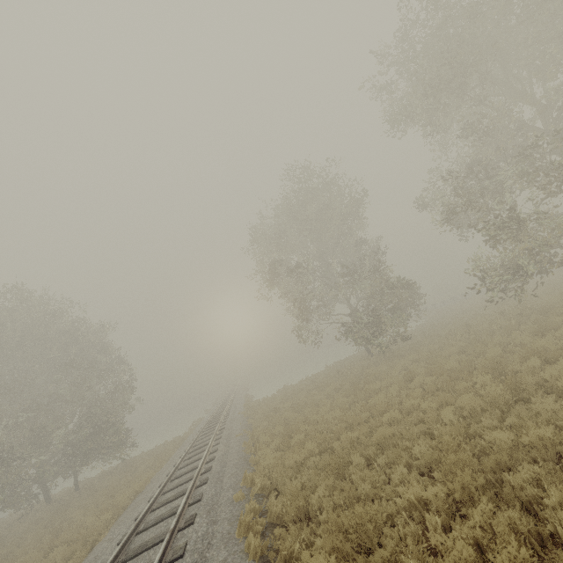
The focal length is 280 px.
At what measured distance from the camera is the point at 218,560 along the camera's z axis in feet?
18.8

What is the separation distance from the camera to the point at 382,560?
4453 millimetres

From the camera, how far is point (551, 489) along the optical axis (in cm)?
405

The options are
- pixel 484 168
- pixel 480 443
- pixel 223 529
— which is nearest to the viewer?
pixel 480 443

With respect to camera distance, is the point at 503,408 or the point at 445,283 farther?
the point at 445,283

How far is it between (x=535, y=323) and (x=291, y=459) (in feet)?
43.2

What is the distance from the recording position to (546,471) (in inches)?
181

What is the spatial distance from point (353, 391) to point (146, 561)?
1102cm

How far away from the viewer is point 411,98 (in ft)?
49.0

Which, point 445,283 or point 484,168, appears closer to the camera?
point 484,168

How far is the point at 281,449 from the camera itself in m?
11.7

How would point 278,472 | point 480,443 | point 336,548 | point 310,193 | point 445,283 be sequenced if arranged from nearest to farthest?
point 336,548 → point 480,443 → point 278,472 → point 310,193 → point 445,283

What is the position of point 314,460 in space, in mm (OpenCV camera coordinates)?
(1033, 5604, 8812)

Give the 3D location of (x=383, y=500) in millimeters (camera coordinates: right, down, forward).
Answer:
(2112, 4505, 5801)

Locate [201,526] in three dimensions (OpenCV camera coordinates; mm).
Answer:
(-2028, 6242, 7172)

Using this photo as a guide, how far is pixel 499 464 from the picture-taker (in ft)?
18.2

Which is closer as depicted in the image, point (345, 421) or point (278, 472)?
point (278, 472)

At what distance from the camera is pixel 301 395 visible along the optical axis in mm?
21328

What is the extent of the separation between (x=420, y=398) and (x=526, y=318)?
8803 mm

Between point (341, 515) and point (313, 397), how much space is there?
493 inches

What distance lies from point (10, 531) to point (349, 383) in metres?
22.6

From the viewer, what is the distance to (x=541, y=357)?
8.90 metres
